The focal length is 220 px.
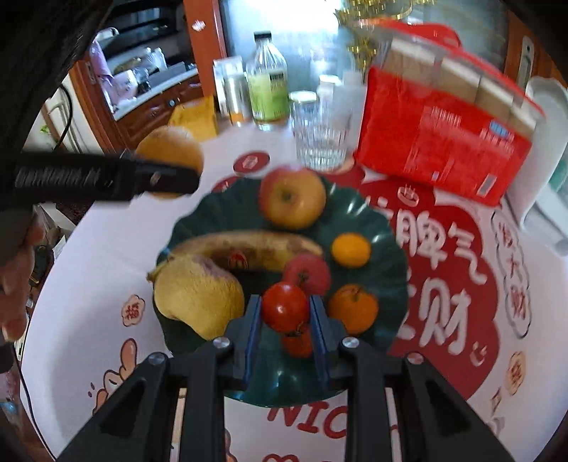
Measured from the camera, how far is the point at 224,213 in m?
0.237

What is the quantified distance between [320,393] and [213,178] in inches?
11.79

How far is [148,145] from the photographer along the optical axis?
0.113 m

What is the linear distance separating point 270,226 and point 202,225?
0.076 m

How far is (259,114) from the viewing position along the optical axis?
35.2cm

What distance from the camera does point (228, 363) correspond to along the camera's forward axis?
0.234ft

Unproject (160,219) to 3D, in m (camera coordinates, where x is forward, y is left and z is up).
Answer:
(0.263, 0.171, 0.034)

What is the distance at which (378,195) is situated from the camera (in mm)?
264

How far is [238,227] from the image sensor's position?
0.233 m

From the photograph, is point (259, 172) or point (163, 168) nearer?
point (163, 168)

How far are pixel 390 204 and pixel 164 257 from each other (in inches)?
10.70

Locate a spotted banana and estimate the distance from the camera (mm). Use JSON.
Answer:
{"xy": [248, 248], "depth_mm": 179}

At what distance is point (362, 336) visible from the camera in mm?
159

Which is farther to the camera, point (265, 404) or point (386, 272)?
point (386, 272)

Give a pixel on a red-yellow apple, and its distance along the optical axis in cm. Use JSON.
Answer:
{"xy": [292, 197], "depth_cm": 19.2}

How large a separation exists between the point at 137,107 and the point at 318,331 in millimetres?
1372

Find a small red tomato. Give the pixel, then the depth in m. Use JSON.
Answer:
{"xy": [285, 307], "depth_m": 0.110}

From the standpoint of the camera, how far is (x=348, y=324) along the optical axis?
0.149 m

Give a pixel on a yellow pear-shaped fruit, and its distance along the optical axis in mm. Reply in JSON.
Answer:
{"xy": [199, 298], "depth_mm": 130}

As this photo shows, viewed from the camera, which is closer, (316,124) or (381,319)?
(381,319)

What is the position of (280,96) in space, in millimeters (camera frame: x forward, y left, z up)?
(323, 8, 263)
